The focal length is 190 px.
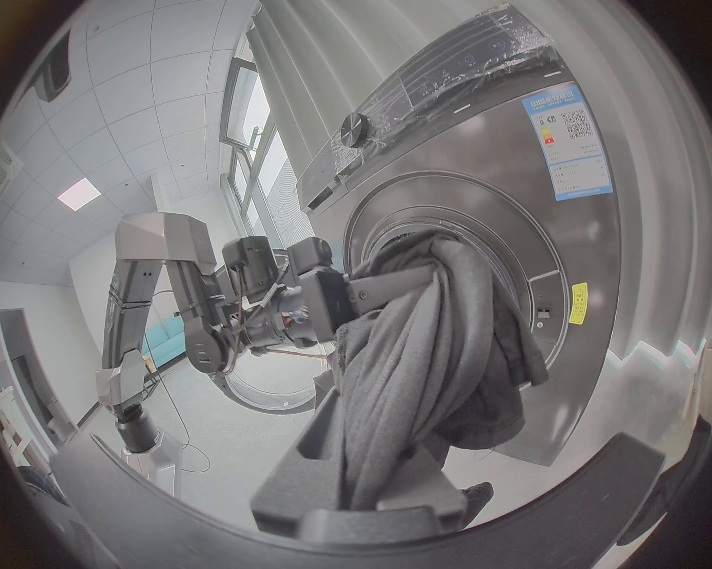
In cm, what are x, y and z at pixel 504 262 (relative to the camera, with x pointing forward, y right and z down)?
(21.2, 19.3, -2.9)

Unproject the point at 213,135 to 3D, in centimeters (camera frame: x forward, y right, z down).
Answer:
(192.6, -206.3, -216.3)

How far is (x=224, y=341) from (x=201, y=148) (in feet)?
11.76

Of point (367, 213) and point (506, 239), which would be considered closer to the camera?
point (506, 239)

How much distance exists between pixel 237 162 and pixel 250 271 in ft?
12.11

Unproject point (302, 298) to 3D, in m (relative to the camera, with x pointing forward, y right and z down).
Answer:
(0.159, -0.046, 0.012)

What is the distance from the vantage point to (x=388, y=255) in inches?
5.82

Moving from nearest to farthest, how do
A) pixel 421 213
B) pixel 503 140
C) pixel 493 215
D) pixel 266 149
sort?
pixel 503 140, pixel 493 215, pixel 421 213, pixel 266 149

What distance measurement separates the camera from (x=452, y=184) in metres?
0.21

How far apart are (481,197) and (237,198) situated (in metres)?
4.22

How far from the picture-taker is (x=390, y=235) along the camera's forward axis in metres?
0.33

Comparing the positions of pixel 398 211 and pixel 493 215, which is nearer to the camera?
pixel 493 215

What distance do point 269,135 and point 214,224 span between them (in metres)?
2.35

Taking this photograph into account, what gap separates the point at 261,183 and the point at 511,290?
295.3cm

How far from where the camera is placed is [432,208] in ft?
0.85

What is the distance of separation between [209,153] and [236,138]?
650 mm

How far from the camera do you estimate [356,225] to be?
0.39 metres

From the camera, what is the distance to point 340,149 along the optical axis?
309mm

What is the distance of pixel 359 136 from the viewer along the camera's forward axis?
0.832 ft

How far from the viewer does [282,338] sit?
0.549 ft

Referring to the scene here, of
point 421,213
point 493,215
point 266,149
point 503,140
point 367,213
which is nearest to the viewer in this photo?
point 503,140

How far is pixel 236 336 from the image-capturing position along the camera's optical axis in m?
0.18

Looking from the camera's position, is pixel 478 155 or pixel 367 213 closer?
pixel 478 155
